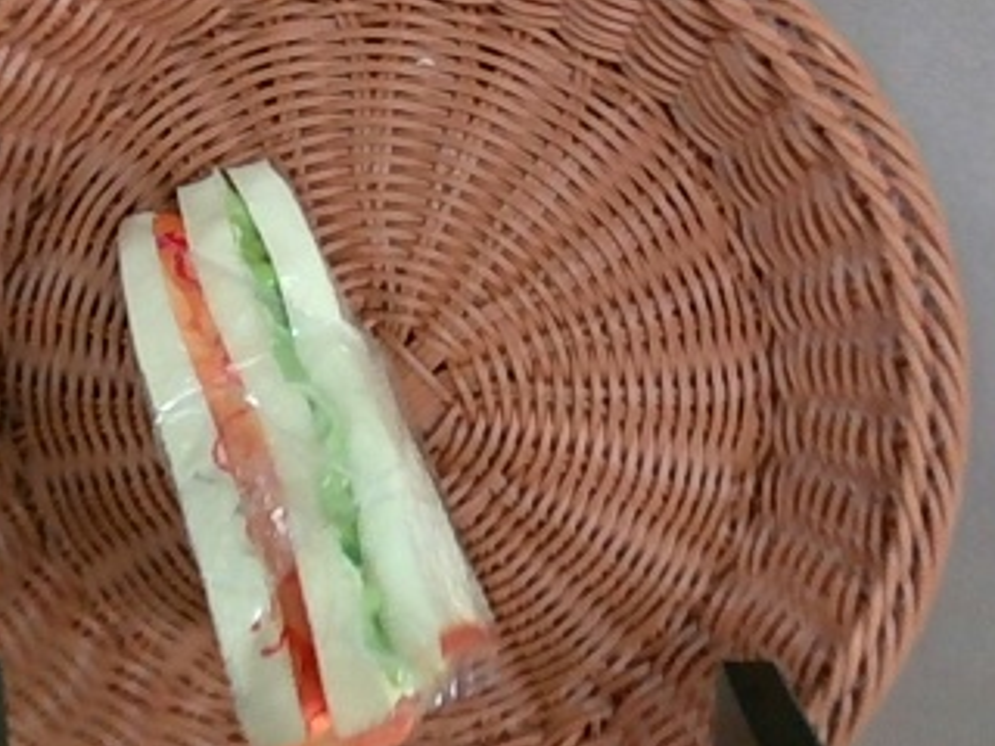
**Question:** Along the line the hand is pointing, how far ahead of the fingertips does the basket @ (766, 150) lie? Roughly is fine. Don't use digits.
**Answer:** fifteen centimetres

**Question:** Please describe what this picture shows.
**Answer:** The picture shows a sandwich in clear plastic wrapping lying in a wicker basket, with a dark object partly visible at the lower edge.

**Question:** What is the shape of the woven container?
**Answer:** The woven container is round.

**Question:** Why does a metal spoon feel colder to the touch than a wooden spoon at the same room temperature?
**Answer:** Metal conducts heat away from the hand more quickly than wood does.

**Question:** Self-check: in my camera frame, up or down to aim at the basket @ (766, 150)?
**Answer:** up

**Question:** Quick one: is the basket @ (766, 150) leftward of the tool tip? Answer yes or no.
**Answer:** no

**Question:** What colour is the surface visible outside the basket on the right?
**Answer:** Grey.

